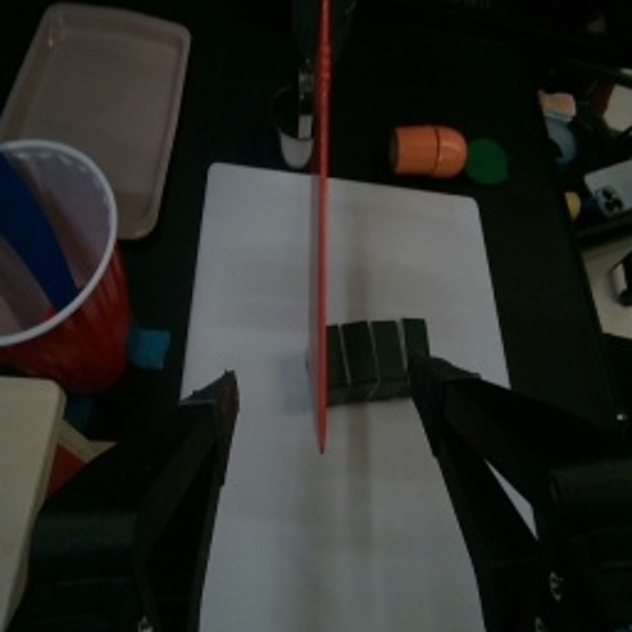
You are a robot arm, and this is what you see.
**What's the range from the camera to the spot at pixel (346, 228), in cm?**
The spot at pixel (346, 228) sits about 40.3 cm away.

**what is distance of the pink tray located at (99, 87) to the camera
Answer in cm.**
That's 43.1 cm.

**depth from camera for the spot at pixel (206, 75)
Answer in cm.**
46.1 cm from the camera.

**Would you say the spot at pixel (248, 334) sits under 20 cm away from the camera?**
no

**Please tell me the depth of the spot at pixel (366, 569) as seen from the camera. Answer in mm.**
I'd estimate 285 mm.

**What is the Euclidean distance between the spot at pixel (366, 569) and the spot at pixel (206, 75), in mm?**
Roughly 439 mm.

